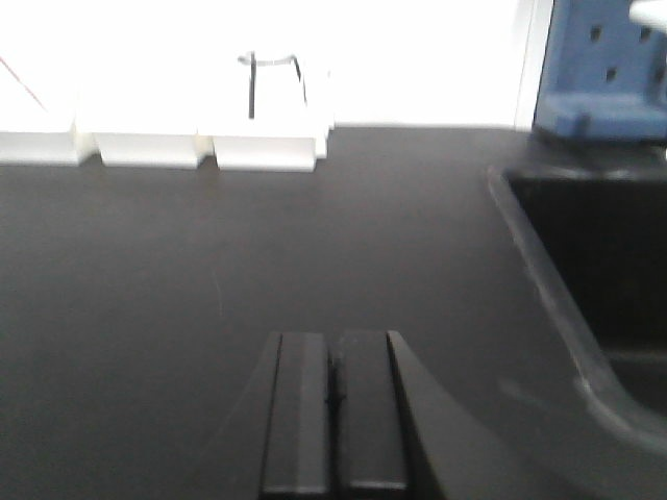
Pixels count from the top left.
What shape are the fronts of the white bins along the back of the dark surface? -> Roughly rectangular
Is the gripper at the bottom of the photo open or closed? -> The gripper appears closed, with its two fingers nearly touching.
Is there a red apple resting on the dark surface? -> No, there is no red apple on the dark surface.
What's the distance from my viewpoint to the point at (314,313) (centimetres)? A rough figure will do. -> ~41 cm
